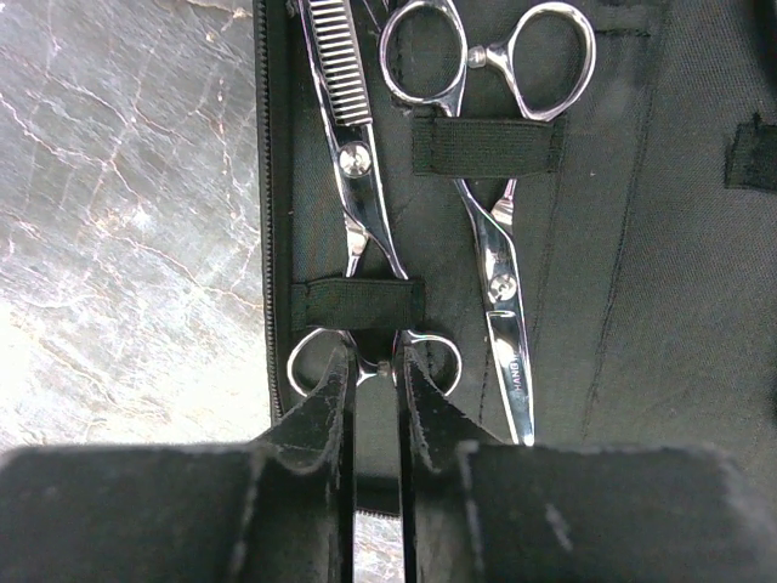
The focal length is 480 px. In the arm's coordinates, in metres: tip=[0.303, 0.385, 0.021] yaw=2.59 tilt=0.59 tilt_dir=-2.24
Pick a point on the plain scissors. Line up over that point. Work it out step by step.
Plain scissors: at (492, 227)
Where the gripper would land: (379, 358)
Offset right in the image ≈ 0.033 m
Offset up in the image ≈ 0.042 m
Image right, in the arm's axes = (cos(yaw), sin(yaw)) = (cos(2.59), sin(2.59)) = (-0.852, 0.524)
Image up, in the arm's axes = (-sin(yaw), cos(yaw)) = (-0.524, -0.852)
Move = offset right · image right + offset up · image up = 0.033 · (-0.852, 0.524) + 0.042 · (-0.524, -0.852) = (-0.050, -0.018) m
New position = tip + move = (0.303, 0.385) + (-0.050, -0.018) = (0.253, 0.367) m
Length of the move = √((-0.050)² + (-0.018)²) = 0.053 m
Already lined up (within 0.02 m)? 0.053 ≥ 0.02, so no
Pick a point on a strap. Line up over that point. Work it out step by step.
Strap: at (333, 303)
Where the gripper would land: (379, 358)
Offset right in the image ≈ -0.013 m
Offset up in the image ≈ 0.020 m
Image right, in the arm's axes = (cos(yaw), sin(yaw)) = (cos(2.59), sin(2.59)) = (-0.852, 0.524)
Image up, in the arm's axes = (-sin(yaw), cos(yaw)) = (-0.524, -0.852)
Move = offset right · image right + offset up · image up = -0.013 · (-0.852, 0.524) + 0.020 · (-0.524, -0.852) = (0.001, -0.024) m
New position = tip + move = (0.303, 0.385) + (0.001, -0.024) = (0.304, 0.361) m
Length of the move = √(0.001² + (-0.024)²) = 0.024 m
Already lined up (within 0.02 m)? 0.024 ≥ 0.02, so no
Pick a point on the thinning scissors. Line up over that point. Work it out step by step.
Thinning scissors: at (328, 21)
Where the gripper would land: (379, 358)
Offset right in the image ≈ -0.012 m
Offset up in the image ≈ 0.094 m
Image right, in the arm's axes = (cos(yaw), sin(yaw)) = (cos(2.59), sin(2.59)) = (-0.852, 0.524)
Image up, in the arm's axes = (-sin(yaw), cos(yaw)) = (-0.524, -0.852)
Move = offset right · image right + offset up · image up = -0.012 · (-0.852, 0.524) + 0.094 · (-0.524, -0.852) = (-0.039, -0.086) m
New position = tip + move = (0.303, 0.385) + (-0.039, -0.086) = (0.264, 0.299) m
Length of the move = √((-0.039)² + (-0.086)²) = 0.094 m
Already lined up (within 0.02 m)? 0.094 ≥ 0.02, so no
